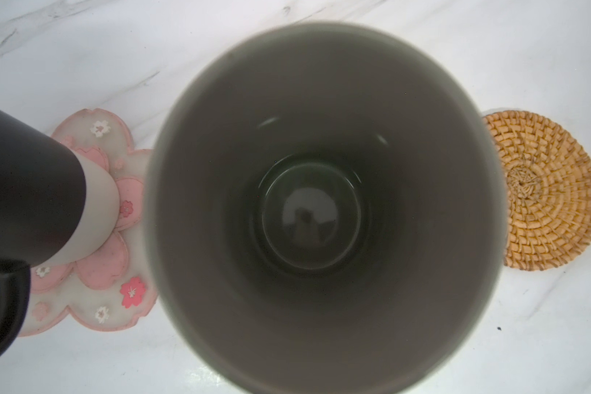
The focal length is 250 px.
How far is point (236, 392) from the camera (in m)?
0.152
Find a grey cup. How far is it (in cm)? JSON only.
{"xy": [324, 332], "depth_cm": 7.4}
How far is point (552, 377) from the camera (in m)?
0.151
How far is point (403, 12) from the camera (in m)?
0.198
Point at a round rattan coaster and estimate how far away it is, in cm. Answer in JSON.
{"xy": [554, 189], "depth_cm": 16.6}
